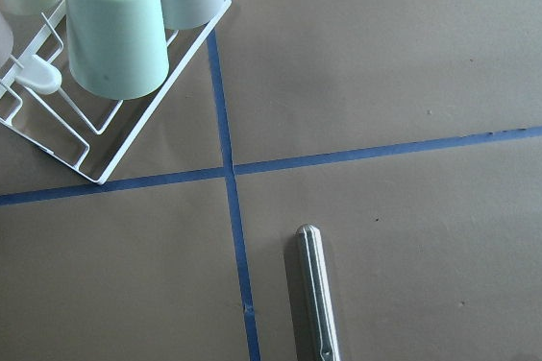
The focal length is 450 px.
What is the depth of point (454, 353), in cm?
42.6
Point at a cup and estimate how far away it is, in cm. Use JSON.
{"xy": [118, 61], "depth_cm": 31.2}
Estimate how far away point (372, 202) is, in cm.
43.5
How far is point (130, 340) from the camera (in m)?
0.414
